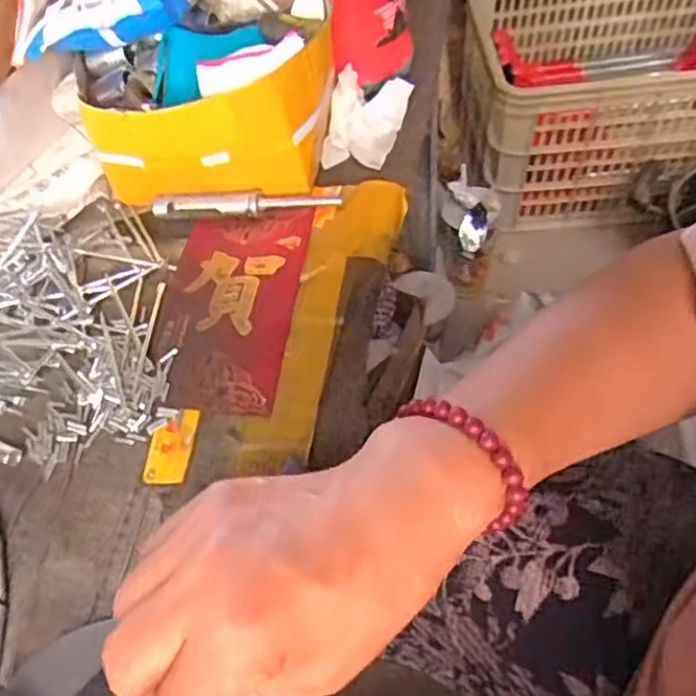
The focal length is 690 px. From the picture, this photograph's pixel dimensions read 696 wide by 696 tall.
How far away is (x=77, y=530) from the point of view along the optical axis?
356 mm

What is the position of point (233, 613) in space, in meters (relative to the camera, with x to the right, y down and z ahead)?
(-0.039, 0.088, 0.233)

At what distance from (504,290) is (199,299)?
30.95 inches

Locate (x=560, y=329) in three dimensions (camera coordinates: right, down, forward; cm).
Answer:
(9.9, -1.0, 34.8)

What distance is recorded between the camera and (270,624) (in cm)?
23.7

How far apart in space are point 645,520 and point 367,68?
1.197 ft

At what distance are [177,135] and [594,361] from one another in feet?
0.917

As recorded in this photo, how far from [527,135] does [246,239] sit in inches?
28.83

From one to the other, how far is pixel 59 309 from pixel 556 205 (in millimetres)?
942

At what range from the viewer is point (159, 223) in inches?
19.10

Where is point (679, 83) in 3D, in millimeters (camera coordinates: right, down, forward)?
(455, -372, 1014)

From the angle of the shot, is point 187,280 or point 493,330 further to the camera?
point 493,330

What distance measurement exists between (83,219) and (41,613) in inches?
11.04

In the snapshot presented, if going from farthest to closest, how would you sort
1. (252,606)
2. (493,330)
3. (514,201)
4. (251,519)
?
(514,201)
(493,330)
(251,519)
(252,606)

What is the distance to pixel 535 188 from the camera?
3.798 ft

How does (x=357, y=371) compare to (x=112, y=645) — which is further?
(x=357, y=371)

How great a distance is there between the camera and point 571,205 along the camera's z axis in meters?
1.189

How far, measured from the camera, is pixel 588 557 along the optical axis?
1.496ft

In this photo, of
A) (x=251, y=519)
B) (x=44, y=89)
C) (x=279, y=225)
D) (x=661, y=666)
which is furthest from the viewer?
(x=44, y=89)

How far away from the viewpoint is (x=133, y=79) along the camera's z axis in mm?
455

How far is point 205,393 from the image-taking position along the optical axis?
394mm

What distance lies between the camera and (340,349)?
0.411 meters

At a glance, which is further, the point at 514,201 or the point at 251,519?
the point at 514,201
